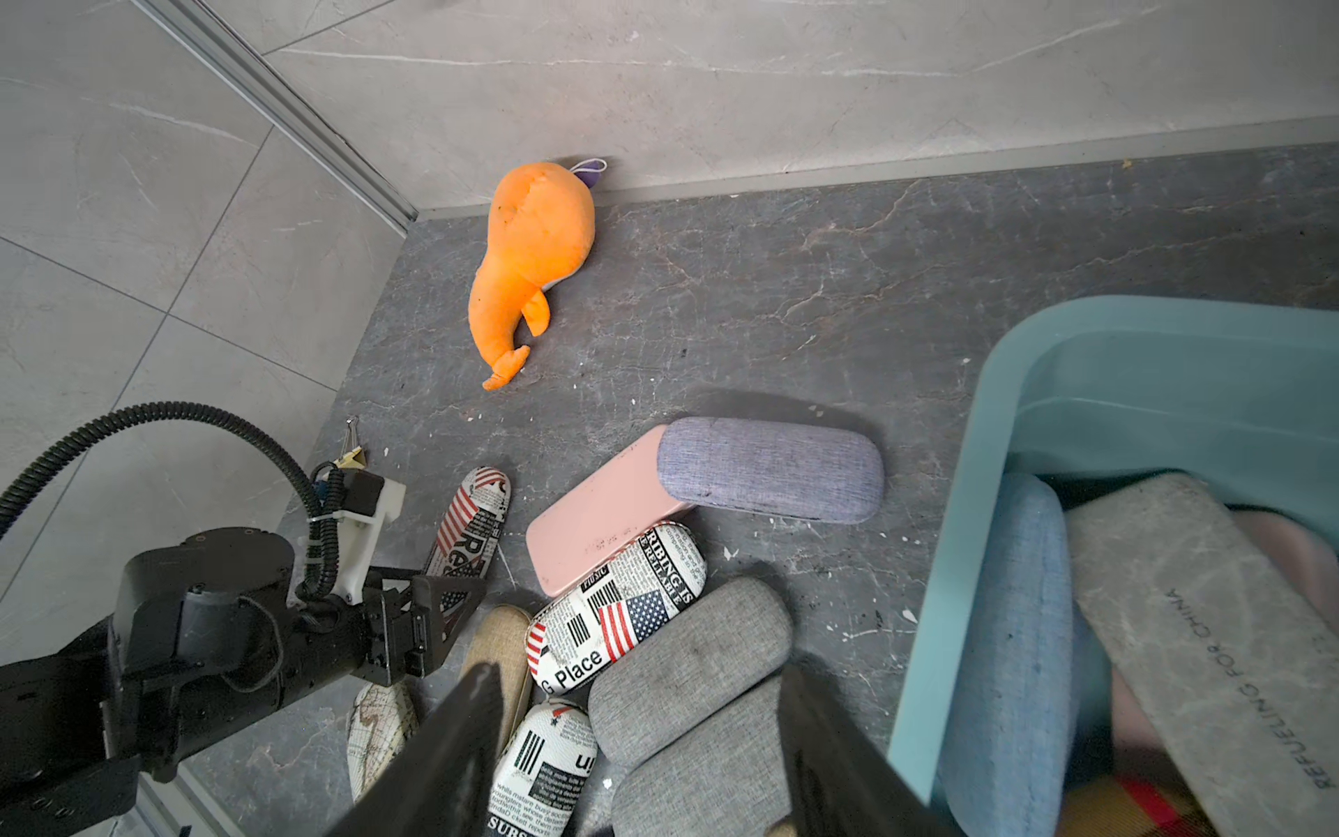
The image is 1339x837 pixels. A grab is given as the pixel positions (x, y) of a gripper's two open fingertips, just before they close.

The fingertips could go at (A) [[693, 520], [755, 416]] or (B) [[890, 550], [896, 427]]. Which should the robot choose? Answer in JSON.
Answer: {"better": "A", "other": "slips"}

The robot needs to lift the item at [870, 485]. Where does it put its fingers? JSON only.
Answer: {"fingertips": [[764, 532], [771, 417]]}

